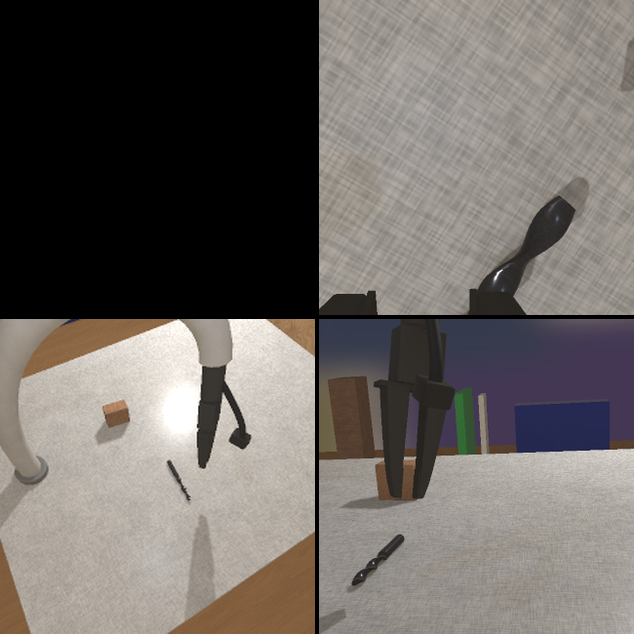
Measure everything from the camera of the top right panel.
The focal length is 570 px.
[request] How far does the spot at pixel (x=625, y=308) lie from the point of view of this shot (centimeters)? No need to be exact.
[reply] 24 cm
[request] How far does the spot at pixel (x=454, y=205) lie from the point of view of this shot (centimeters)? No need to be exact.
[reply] 21 cm
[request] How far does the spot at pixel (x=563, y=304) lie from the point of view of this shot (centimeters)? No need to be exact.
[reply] 23 cm
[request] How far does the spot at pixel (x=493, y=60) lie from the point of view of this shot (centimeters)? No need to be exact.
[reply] 20 cm
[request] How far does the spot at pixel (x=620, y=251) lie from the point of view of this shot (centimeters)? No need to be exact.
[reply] 23 cm
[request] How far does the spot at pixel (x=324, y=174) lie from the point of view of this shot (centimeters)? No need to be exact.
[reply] 20 cm
